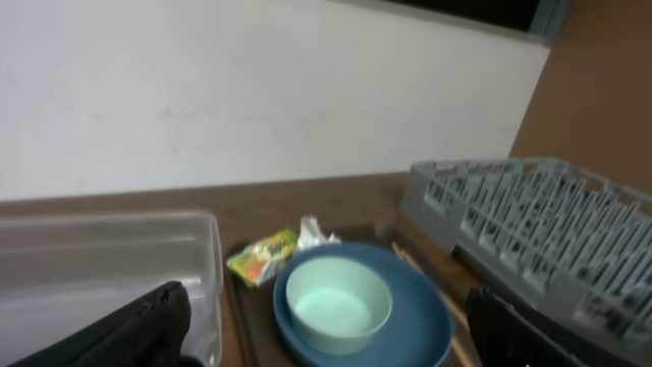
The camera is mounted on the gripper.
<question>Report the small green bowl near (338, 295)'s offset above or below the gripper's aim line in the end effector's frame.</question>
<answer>down 240 millimeters</answer>
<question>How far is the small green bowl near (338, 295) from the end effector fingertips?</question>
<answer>343 millimeters</answer>
